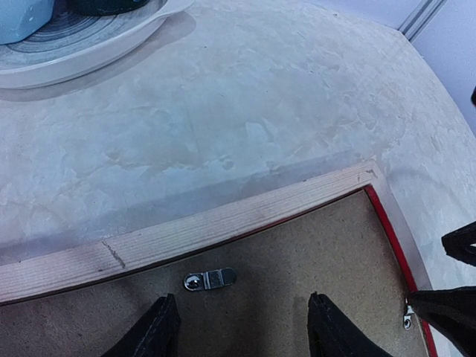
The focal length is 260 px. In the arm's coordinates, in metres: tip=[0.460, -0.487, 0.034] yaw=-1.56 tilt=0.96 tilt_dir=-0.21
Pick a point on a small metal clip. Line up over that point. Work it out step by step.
Small metal clip: at (213, 279)
Where the gripper would land: (229, 308)
Gap right in the image: about -0.008 m
Gap up in the image: about 0.013 m
Image right, in the arm's axes = (cos(yaw), sin(yaw)) = (cos(-1.56), sin(-1.56)) = (0.011, -1.000)
Image up, in the arm's axes = (-sin(yaw), cos(yaw)) = (1.000, 0.011)
Move = gap right * image right + gap up * image up = -0.008 * (0.011, -1.000) + 0.013 * (1.000, 0.011) = (0.013, 0.008) m
Goal = tip + move = (0.460, -0.487) + (0.013, 0.008) = (0.473, -0.479) m
Length of the move = sqrt(0.013^2 + 0.008^2) = 0.015 m
Already lined up (within 0.02 m)? 0.015 < 0.02, so yes
